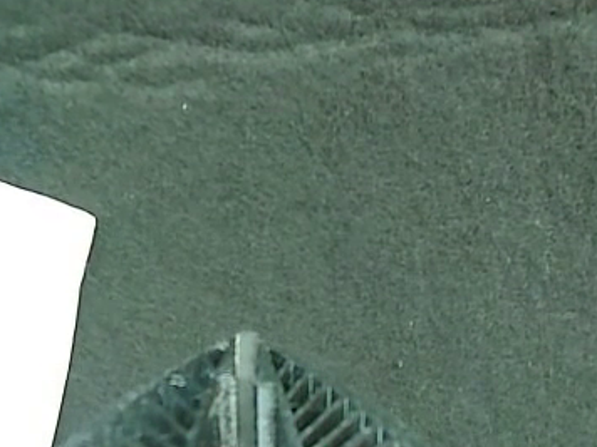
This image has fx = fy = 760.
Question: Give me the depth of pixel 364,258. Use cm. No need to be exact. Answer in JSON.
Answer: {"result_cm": 19}

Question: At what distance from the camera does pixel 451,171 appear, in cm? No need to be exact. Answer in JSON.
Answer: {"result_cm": 18}

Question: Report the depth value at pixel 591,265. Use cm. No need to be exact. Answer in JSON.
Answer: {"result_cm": 18}

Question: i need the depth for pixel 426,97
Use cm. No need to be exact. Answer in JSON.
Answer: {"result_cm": 18}

